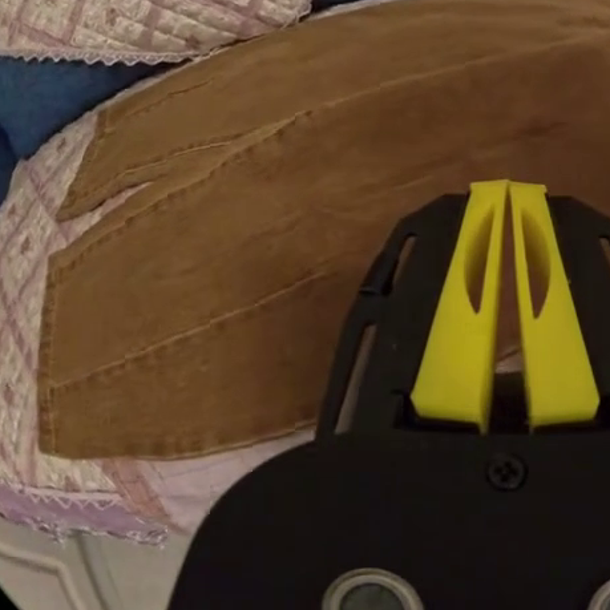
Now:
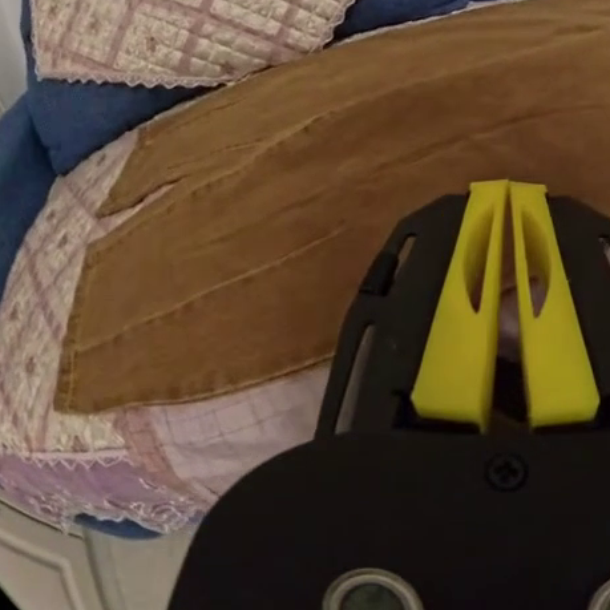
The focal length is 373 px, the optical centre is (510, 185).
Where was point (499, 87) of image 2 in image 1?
[500, 91]
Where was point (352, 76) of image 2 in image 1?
[332, 60]
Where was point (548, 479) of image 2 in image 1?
on the gripper
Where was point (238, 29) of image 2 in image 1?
[205, 0]
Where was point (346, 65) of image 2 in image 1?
[326, 46]
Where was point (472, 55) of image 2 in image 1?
[468, 45]
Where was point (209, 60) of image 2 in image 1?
[173, 34]
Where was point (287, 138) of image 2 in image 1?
[259, 140]
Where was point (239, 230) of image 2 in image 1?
[210, 256]
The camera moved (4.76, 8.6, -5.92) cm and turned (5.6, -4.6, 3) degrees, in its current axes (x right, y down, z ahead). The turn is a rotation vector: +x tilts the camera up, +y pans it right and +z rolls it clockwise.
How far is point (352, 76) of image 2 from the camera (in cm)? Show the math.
In image 1: (332, 60)
Lens distortion: too large to triangulate
Depth ≈ 80.0 cm
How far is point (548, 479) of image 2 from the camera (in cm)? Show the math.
In image 1: it moves with the camera, so can't triangulate
Depth ≈ 4.7 cm
